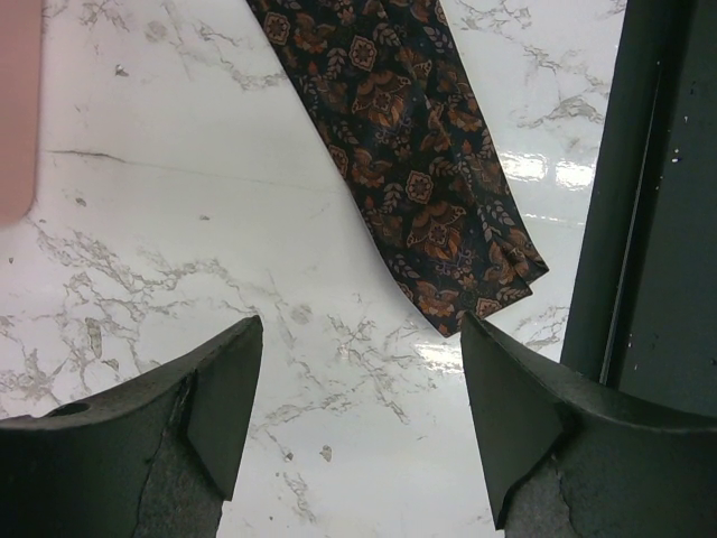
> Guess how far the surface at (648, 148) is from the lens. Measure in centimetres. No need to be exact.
27 cm
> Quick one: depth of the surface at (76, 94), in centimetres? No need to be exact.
27 cm
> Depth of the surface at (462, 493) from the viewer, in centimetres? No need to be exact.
29 cm
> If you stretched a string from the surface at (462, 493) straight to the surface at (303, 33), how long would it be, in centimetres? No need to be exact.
31 cm
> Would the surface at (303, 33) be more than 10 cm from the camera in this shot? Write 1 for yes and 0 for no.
1
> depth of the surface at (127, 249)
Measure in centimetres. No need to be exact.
28 cm
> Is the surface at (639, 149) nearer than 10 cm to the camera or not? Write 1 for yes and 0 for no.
0
